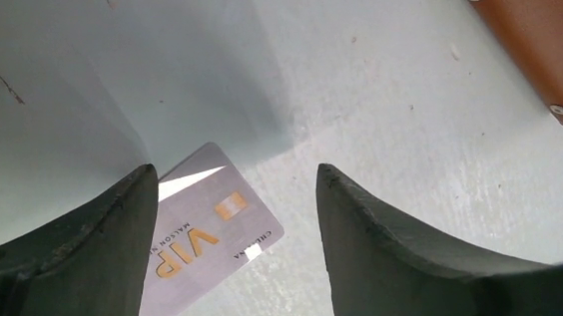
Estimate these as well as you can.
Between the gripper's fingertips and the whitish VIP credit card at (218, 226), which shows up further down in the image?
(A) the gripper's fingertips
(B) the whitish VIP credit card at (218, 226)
(B)
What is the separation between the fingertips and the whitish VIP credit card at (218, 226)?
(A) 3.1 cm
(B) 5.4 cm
(A)
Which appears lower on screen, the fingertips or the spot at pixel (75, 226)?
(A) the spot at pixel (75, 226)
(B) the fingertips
(A)
